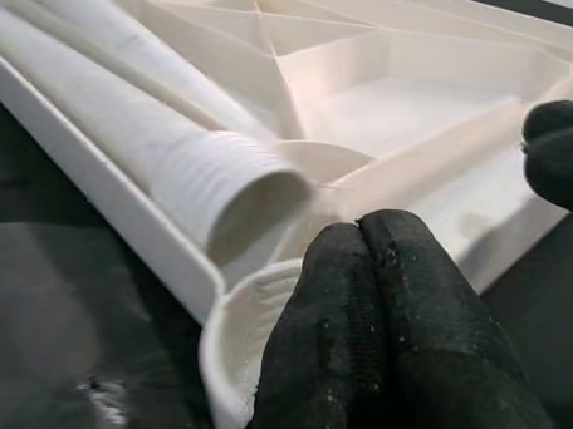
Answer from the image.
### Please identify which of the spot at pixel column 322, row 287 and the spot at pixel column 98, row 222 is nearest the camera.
Of the spot at pixel column 322, row 287 and the spot at pixel column 98, row 222, the lower depth value goes to the spot at pixel column 322, row 287.

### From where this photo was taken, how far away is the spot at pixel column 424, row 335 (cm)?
The spot at pixel column 424, row 335 is at a depth of 6.0cm.

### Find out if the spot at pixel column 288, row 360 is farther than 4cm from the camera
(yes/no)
Yes

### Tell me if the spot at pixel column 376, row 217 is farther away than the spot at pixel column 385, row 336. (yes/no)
Yes

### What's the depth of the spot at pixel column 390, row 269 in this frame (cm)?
The distance between the lens and the spot at pixel column 390, row 269 is 7.1cm.

